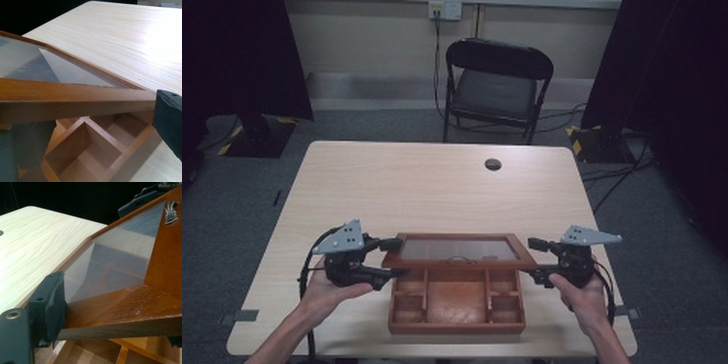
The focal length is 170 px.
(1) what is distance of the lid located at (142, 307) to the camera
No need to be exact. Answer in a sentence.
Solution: It's roughly 3 inches from the lens.
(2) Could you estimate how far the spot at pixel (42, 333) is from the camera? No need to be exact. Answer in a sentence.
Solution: The spot at pixel (42, 333) sits about 3 inches away.
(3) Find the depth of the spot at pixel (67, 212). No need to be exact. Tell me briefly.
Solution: Looks like 52 inches.
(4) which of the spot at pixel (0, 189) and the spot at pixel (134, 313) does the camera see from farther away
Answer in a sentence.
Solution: The spot at pixel (0, 189) is more distant.
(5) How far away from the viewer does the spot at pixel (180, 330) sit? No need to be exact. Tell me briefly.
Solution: Close to 2 inches.
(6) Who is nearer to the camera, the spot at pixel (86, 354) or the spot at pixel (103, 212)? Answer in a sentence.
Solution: The spot at pixel (86, 354) is nearer.
